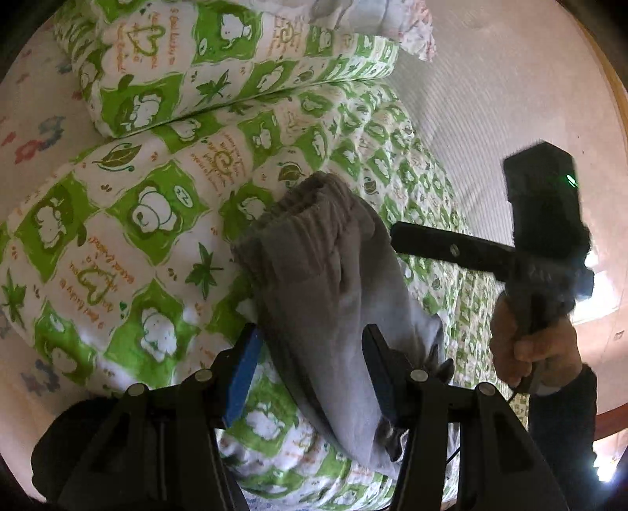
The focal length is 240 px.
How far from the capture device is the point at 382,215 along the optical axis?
0.243 metres

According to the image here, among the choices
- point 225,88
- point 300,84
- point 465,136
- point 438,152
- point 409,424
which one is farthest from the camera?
point 438,152

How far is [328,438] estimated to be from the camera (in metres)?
0.131

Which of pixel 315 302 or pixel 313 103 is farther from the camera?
pixel 313 103

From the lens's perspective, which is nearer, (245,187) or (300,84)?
(245,187)

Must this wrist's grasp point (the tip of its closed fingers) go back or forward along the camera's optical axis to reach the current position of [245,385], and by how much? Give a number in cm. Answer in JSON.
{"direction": "back", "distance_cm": 4.6}

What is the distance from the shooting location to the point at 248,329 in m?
0.106

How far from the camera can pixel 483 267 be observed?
111mm

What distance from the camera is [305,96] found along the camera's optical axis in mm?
197

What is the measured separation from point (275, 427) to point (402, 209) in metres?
0.262

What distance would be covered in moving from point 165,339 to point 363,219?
5.40 inches

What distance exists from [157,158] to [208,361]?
10.6 centimetres

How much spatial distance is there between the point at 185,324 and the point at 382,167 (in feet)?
0.869

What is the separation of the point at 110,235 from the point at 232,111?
115 mm

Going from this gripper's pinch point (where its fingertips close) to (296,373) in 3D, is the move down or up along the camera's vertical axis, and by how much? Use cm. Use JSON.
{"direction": "down", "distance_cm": 2.2}

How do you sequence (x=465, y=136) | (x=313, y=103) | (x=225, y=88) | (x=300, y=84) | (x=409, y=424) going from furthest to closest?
1. (x=465, y=136)
2. (x=313, y=103)
3. (x=300, y=84)
4. (x=225, y=88)
5. (x=409, y=424)

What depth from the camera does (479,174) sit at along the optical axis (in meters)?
0.433

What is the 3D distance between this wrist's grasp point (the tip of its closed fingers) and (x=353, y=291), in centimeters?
3.1

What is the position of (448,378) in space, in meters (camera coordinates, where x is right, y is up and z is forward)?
(0.137, -0.114, 0.194)

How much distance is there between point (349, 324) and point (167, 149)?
0.141 m

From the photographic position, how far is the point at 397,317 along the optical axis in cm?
18.5

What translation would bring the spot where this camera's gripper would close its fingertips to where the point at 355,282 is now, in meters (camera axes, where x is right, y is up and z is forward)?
(0.025, 0.025, 0.006)

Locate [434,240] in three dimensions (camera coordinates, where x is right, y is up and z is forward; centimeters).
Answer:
(7.3, 1.4, 13.1)

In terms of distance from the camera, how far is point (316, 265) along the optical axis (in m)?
0.113

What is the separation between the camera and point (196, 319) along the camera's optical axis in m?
0.105

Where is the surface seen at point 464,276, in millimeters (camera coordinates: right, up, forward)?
(299, -22, 405)
